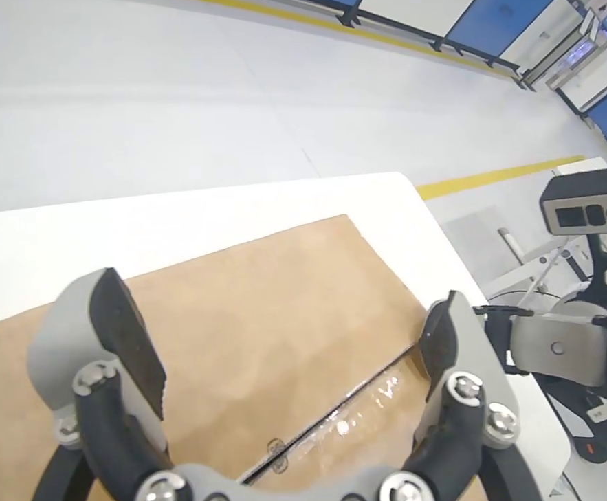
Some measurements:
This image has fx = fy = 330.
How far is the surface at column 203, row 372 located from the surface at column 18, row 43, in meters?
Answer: 1.727 m
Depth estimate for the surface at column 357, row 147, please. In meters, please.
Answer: 1.907 m
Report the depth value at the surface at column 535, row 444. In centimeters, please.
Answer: 49.1 cm
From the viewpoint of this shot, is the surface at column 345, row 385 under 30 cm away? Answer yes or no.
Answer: Yes
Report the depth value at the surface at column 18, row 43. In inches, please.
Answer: 47.7 in
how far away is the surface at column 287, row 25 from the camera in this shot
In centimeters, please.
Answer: 225.0 cm
